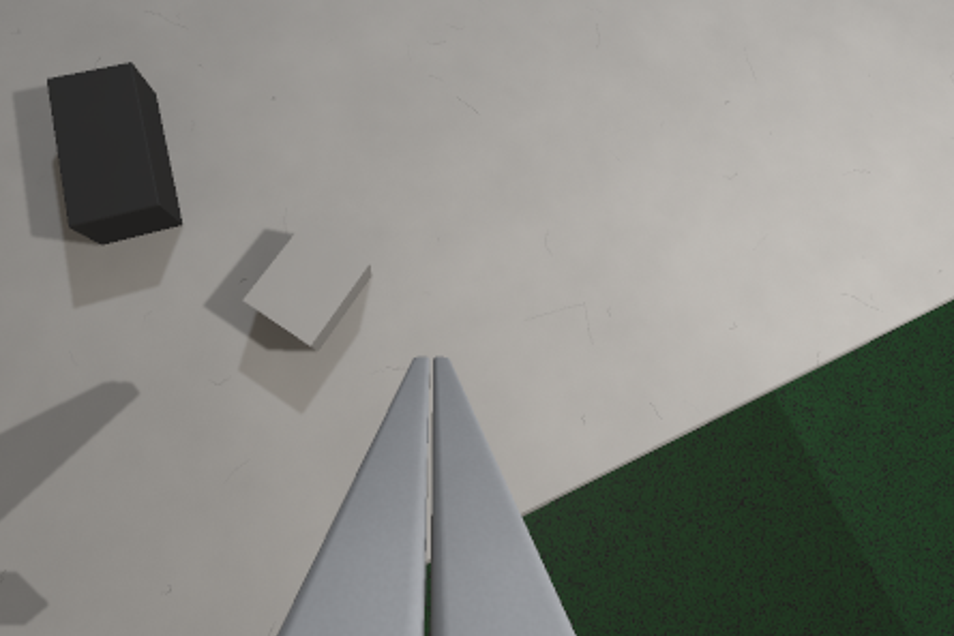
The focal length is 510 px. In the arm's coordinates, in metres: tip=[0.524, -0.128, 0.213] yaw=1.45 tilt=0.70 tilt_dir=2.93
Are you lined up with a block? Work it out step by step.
Block: pixel (309, 285)
Going straight down, the gripper lands at: (412, 380)
Error right in the picture ≈ -0.050 m
Error up in the picture ≈ 0.041 m
Picture right, in the arm's axes = (cos(yaw), sin(yaw)) = (cos(1.45), sin(1.45)) = (0.121, 0.993)
Picture up, in the arm's axes = (-sin(yaw), cos(yaw)) = (-0.993, 0.121)
Move = error right * picture right + error up * picture up = -0.050 * (0.121, 0.993) + 0.041 * (-0.993, 0.121) = (-0.047, -0.045) m
Goal = tip + move = (0.524, -0.128) + (-0.047, -0.045) = (0.477, -0.173) m
Length of the move = sqrt((-0.047)^2 + (-0.045)^2) = 0.065 m
Lined up (within 0.02 m)? 0.065 >= 0.02, so no
